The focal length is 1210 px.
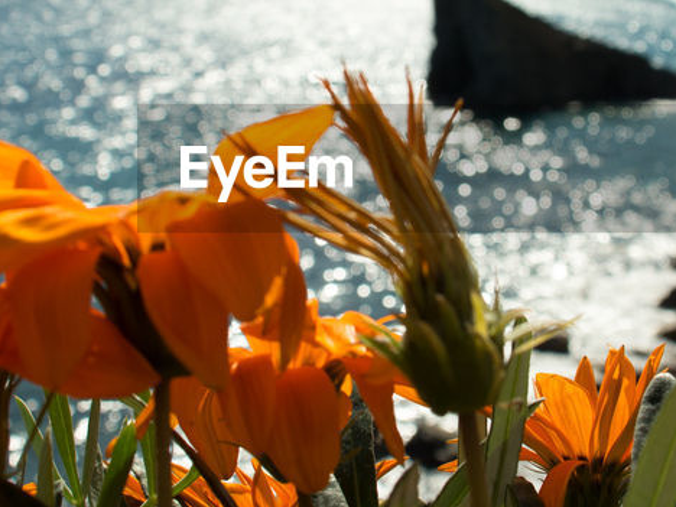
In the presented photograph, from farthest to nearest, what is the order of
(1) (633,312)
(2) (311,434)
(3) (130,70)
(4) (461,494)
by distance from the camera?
(3) (130,70) > (1) (633,312) > (4) (461,494) > (2) (311,434)

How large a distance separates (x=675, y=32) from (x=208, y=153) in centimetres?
6935

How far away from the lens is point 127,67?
192 feet

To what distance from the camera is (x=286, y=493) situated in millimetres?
980

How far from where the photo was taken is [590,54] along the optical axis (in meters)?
41.3

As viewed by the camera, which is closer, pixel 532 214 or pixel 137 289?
pixel 137 289

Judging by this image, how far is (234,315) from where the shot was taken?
62 centimetres

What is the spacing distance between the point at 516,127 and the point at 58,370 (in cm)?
3861

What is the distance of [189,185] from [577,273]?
20.2 m

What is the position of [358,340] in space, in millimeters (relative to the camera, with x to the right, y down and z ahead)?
(12, 49, 697)

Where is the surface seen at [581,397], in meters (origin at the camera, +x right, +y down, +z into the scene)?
(0.19, 0.11, 0.92)

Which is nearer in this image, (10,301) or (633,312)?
(10,301)

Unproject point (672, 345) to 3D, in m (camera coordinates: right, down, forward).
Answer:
(4.90, 1.35, 17.58)

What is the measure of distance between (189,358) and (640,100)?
4179 centimetres

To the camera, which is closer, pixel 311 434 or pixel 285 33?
pixel 311 434

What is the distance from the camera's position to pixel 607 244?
75.7 feet

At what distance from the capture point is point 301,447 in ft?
2.42

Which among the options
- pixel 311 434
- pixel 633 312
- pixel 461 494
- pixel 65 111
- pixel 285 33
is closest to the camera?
pixel 311 434

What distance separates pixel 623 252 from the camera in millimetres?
22371

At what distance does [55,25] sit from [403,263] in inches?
3229

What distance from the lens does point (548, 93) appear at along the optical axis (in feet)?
135

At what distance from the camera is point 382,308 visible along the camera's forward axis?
19.0 meters

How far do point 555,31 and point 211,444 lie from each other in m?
42.1
